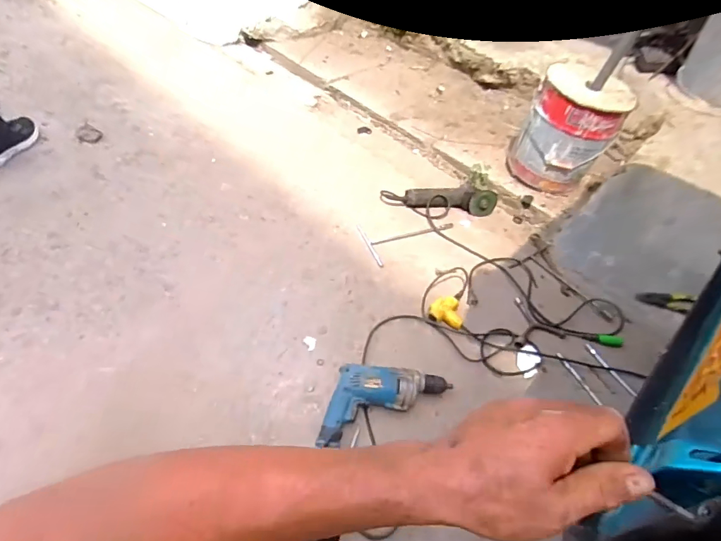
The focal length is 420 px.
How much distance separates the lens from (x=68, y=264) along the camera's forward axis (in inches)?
45.50

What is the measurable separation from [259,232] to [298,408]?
552 millimetres

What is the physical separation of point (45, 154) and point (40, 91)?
0.469 metres

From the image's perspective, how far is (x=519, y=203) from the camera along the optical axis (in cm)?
151.9

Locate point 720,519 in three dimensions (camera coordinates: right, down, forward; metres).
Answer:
(0.199, 0.137, 0.226)

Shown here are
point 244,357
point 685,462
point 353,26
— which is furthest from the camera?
point 353,26

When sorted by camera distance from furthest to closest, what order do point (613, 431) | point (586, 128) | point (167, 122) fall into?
point (167, 122) > point (586, 128) > point (613, 431)

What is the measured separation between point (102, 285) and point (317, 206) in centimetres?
64.5

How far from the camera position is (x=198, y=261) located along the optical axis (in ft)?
3.835

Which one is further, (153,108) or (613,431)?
(153,108)

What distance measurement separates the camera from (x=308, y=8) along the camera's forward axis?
7.858ft

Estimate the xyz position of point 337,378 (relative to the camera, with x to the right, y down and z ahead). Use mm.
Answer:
(-50, 241, 943)

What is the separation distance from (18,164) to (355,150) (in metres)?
1.110

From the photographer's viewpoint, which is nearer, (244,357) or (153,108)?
(244,357)

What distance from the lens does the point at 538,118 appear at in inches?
56.19

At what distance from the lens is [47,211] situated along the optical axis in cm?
128.8

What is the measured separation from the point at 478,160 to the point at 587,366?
865mm

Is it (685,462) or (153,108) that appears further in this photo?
(153,108)

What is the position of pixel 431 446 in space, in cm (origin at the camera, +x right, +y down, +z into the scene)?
(4.6, 11.2, 26.8)

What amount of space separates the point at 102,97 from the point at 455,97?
1.527 meters

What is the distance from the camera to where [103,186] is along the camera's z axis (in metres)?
1.361

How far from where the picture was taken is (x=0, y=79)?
1.745 meters

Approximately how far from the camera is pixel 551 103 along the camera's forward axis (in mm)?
1357
